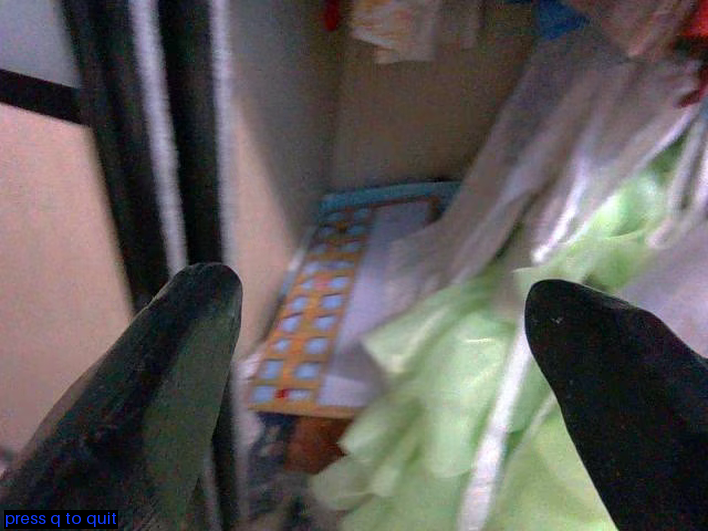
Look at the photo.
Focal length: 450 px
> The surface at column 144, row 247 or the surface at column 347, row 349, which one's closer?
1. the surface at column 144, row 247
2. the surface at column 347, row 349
1
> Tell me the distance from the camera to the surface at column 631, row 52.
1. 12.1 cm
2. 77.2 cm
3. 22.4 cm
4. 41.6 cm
3
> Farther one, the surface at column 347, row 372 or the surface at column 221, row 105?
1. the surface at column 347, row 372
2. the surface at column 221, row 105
1
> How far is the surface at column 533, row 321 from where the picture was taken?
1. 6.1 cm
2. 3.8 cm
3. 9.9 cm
3
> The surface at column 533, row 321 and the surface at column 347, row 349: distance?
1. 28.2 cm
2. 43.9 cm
2
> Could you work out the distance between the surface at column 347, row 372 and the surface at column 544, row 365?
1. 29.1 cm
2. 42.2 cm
2
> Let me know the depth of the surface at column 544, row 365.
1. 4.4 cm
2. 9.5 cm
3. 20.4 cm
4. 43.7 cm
2
